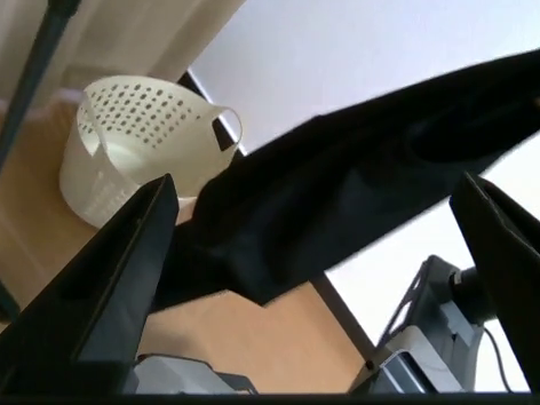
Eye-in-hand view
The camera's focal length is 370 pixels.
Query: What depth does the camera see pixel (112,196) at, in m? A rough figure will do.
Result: Approx. 0.93 meters.
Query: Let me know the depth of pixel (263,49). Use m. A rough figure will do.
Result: Approx. 1.35 meters.
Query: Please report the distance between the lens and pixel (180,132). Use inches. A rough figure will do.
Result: Approx. 49 inches.
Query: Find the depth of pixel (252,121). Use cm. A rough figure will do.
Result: Approx. 151 centimeters.
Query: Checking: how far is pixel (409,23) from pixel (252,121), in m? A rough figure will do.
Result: Approx. 0.68 meters.
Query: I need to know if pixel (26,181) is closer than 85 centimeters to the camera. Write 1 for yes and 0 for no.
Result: 0
